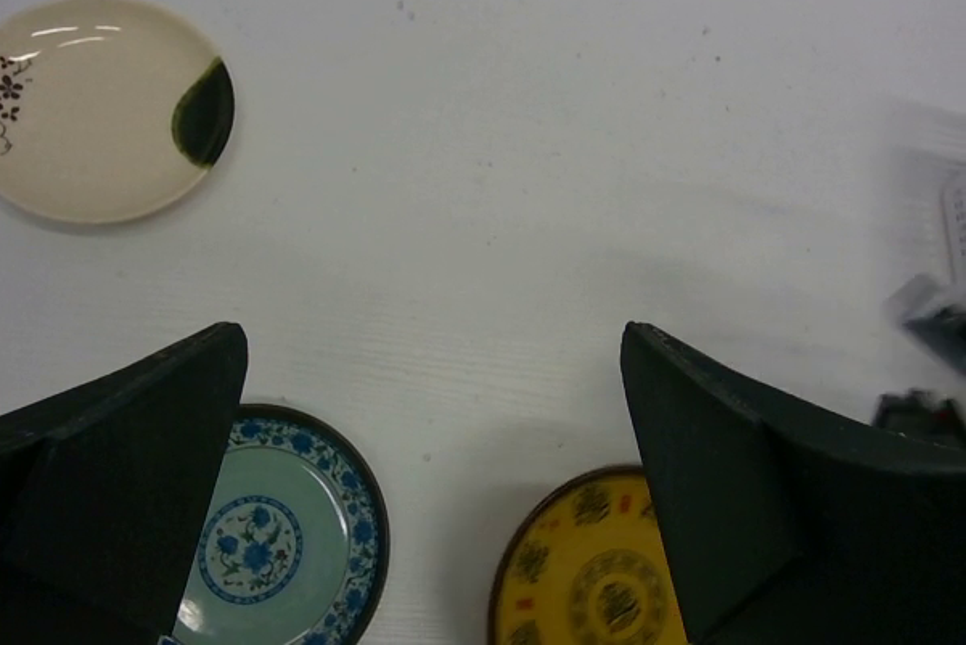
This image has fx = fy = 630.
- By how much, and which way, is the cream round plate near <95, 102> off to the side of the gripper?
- Left: 0.212 m
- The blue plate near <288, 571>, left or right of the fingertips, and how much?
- Left: 0.084 m
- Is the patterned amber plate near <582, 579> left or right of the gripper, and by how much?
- Right: 0.080 m
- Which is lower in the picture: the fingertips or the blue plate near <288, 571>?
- The blue plate near <288, 571>
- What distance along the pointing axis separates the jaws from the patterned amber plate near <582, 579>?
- 0.008 m
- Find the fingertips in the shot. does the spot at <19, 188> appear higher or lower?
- Higher
